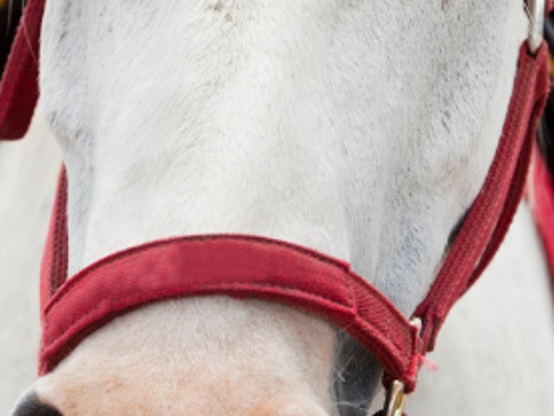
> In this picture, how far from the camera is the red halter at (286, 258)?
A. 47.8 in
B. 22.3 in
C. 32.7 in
C.
